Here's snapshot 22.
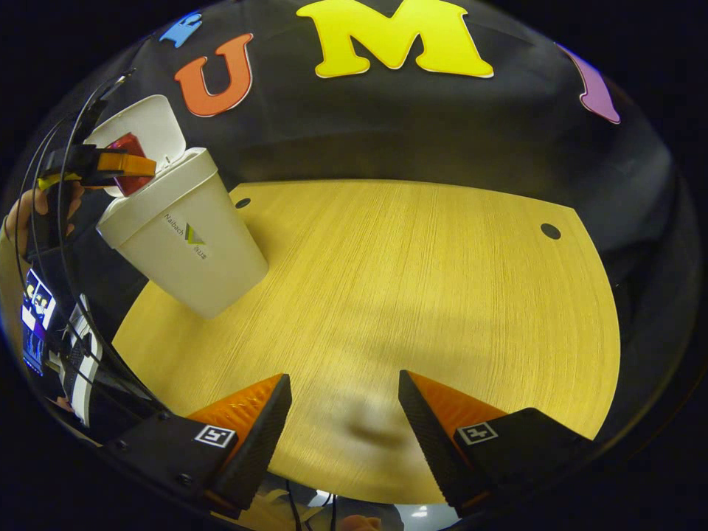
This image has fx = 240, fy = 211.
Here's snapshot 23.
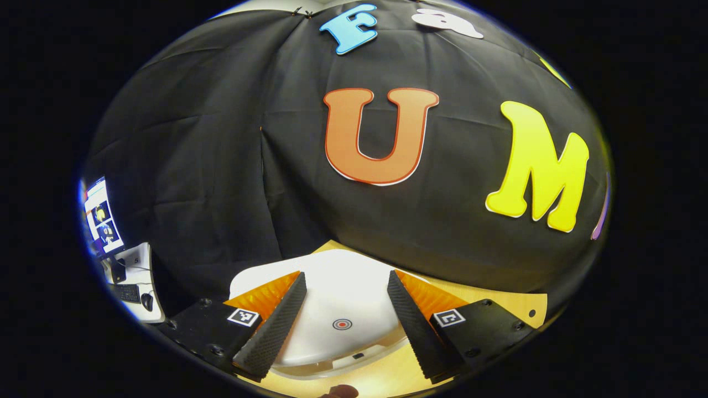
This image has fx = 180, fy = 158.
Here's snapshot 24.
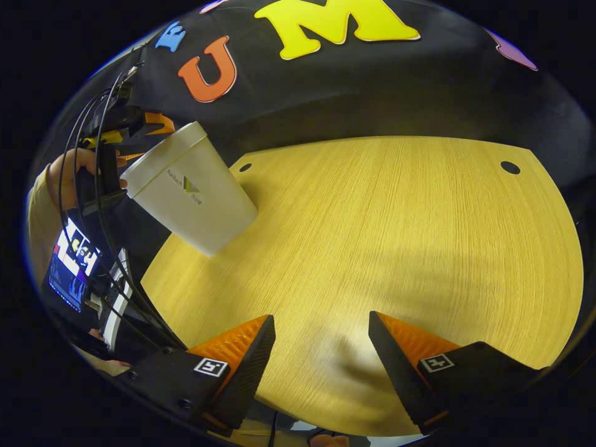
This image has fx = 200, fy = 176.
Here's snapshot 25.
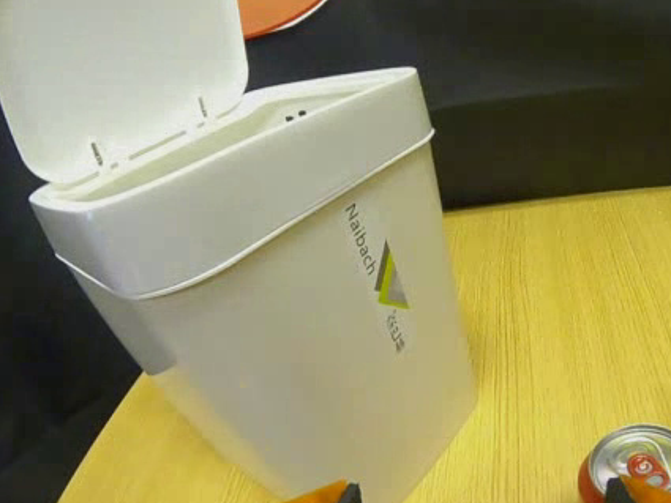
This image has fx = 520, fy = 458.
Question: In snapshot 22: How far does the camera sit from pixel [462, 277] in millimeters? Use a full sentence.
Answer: Pixel [462, 277] appears at a camera distance of 373 millimeters.

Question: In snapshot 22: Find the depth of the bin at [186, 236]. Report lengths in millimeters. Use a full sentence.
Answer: The camera sees the bin at [186, 236] at a depth of 274 millimeters.

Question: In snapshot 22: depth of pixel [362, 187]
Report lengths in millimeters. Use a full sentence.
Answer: The camera is separated from pixel [362, 187] by 603 millimeters.

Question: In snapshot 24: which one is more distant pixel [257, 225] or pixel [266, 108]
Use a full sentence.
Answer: Checking pixel [257, 225] against pixel [266, 108], the farther from the camera turns out to be pixel [266, 108].

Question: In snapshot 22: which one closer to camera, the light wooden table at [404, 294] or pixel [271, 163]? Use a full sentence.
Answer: Looking at the light wooden table at [404, 294] and pixel [271, 163], the camera sits closer to the light wooden table at [404, 294].

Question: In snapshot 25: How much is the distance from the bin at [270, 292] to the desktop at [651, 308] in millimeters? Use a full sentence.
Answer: A string stretched from the bin at [270, 292] to the desktop at [651, 308] would measure 354 millimeters.

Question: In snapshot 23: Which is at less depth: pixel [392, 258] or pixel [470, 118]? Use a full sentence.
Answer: Of pixel [392, 258] and pixel [470, 118], the lower depth value goes to pixel [470, 118].

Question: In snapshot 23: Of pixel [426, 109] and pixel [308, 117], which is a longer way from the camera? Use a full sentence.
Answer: Ranking pixel [426, 109] and pixel [308, 117] by depth, the farther comes out as pixel [308, 117].

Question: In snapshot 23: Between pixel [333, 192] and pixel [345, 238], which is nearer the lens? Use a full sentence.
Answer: Between pixel [345, 238] and pixel [333, 192], the lens is nearest to pixel [333, 192].

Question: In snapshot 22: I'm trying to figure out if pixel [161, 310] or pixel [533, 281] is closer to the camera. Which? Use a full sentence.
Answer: Weighing pixel [161, 310] against pixel [533, 281] for camera distance, the nearer is pixel [533, 281].

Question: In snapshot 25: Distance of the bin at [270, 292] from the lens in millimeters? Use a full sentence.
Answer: The distance between the lens and the bin at [270, 292] is 205 millimeters.

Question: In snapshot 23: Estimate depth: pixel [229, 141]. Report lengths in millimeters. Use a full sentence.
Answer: The distance from the camera to pixel [229, 141] is 476 millimeters.

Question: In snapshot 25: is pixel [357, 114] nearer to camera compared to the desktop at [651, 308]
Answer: yes

